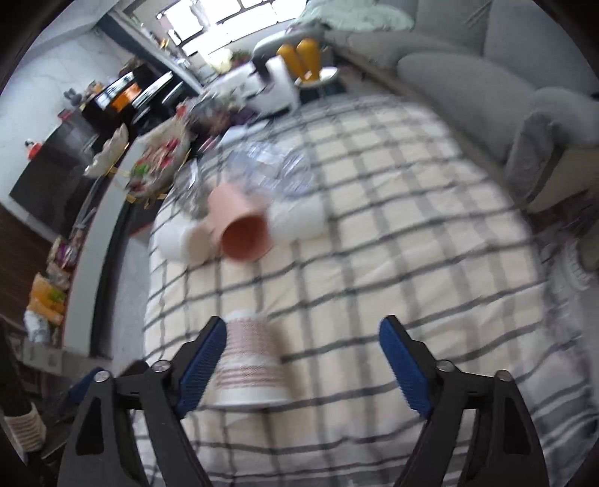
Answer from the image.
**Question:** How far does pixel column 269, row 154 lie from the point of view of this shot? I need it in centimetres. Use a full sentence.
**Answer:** Along the camera's viewing axis, pixel column 269, row 154 is 27.6 centimetres out.

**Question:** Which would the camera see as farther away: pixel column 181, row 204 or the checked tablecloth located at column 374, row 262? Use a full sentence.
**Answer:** In terms of distance to the camera, between pixel column 181, row 204 and the checked tablecloth located at column 374, row 262 the larger belongs to pixel column 181, row 204.

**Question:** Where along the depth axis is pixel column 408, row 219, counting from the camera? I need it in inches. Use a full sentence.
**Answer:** Seen from the camera, pixel column 408, row 219 lies at a depth of 9.7 inches.

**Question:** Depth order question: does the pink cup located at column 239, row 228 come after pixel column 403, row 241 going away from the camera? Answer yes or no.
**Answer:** Yes

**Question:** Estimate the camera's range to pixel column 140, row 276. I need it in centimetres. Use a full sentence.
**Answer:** The camera sees pixel column 140, row 276 at a depth of 117.6 centimetres.

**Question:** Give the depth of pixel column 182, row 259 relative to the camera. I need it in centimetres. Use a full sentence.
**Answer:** From the viewpoint of this photo, pixel column 182, row 259 is 28.6 centimetres away.

